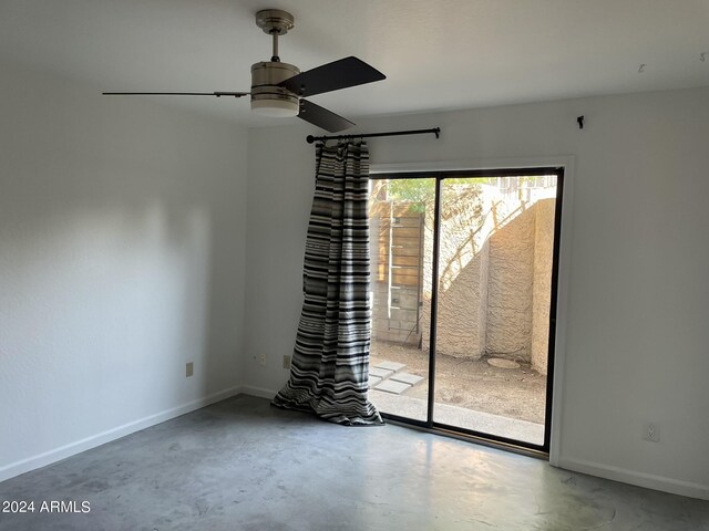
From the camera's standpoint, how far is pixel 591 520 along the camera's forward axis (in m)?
2.64

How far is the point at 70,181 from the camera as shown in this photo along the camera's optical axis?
315 cm

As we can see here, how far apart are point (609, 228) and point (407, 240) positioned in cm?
143

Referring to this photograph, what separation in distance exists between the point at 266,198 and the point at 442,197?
160 cm

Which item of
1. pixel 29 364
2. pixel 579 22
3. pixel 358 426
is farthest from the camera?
pixel 358 426

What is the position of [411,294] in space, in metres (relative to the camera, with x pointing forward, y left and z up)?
(3.91, -0.45, -0.23)

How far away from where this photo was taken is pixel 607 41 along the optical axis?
7.33ft

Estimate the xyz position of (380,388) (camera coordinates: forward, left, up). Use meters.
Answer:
(4.10, -0.21, -1.01)

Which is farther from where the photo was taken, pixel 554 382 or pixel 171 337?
pixel 171 337

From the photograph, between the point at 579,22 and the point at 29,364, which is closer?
the point at 579,22

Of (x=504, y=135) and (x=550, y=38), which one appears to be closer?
(x=550, y=38)

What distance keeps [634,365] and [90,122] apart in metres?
3.76

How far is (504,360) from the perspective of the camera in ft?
11.9

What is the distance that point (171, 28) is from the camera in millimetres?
2225

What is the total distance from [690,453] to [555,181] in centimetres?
182

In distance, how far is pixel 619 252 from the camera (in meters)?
3.07

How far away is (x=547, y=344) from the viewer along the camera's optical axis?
3420mm

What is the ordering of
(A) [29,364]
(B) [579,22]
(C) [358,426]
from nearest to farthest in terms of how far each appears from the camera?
(B) [579,22] → (A) [29,364] → (C) [358,426]

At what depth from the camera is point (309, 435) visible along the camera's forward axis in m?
3.63

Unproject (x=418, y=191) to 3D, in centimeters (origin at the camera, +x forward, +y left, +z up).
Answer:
(384, -49, 57)

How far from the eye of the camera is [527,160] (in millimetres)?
3312

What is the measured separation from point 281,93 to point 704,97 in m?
2.43

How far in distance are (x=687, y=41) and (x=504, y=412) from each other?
256 cm
